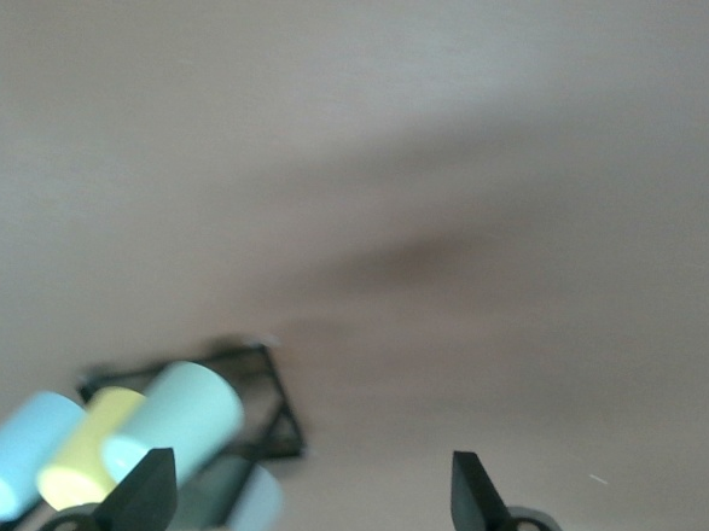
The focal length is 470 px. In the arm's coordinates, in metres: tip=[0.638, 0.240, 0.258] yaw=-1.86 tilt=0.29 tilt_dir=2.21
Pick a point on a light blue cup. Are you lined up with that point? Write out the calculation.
Light blue cup: pixel (190, 413)
Spot straight below the gripper: (387, 257)
Gap right in the picture ≈ -0.134 m
Gap up in the picture ≈ -0.092 m
Picture right, in the arm's axes = (cos(yaw), sin(yaw)) = (cos(-1.86), sin(-1.86)) = (-0.285, -0.958)
Picture up, in the arm's axes = (-sin(yaw), cos(yaw)) = (0.958, -0.285)
Move = gap right × picture right + gap up × picture up = -0.134 × (-0.285, -0.958) + (-0.092) × (0.958, -0.285) = (-0.050, 0.155) m
New position = tip + move = (0.638, 0.240) + (-0.050, 0.155) = (0.588, 0.395) m
Length of the move = √((-0.050)² + 0.155²) = 0.163 m
Lined up (within 0.02 m)? 0.163 ≥ 0.02, so no
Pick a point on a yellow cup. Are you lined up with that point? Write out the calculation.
Yellow cup: pixel (74, 479)
Spot straight below the gripper: (387, 257)
Gap right in the picture ≈ -0.212 m
Gap up in the picture ≈ -0.132 m
Picture right, in the arm's axes = (cos(yaw), sin(yaw)) = (cos(-1.86), sin(-1.86)) = (-0.285, -0.958)
Picture up, in the arm's axes = (-sin(yaw), cos(yaw)) = (0.958, -0.285)
Move = gap right × picture right + gap up × picture up = -0.212 × (-0.285, -0.958) + (-0.132) × (0.958, -0.285) = (-0.066, 0.241) m
New position = tip + move = (0.638, 0.240) + (-0.066, 0.241) = (0.572, 0.481) m
Length of the move = √((-0.066)² + 0.241²) = 0.250 m
Lined up (within 0.02 m)? 0.250 ≥ 0.02, so no
